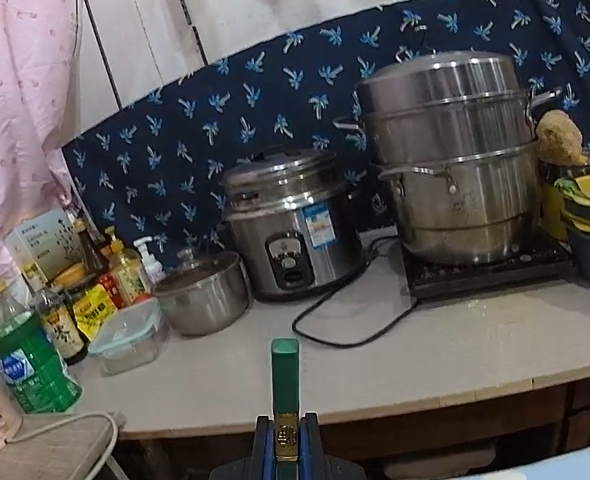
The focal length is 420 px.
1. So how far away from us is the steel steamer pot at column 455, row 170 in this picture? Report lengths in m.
0.560m.
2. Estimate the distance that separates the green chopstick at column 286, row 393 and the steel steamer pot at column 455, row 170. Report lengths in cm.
53.3cm.
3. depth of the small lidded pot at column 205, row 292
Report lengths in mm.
755mm.
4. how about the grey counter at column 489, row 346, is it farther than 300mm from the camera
Yes.
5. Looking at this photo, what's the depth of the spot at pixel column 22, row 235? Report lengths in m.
0.907m.
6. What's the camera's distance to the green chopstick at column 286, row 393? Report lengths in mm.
98mm.
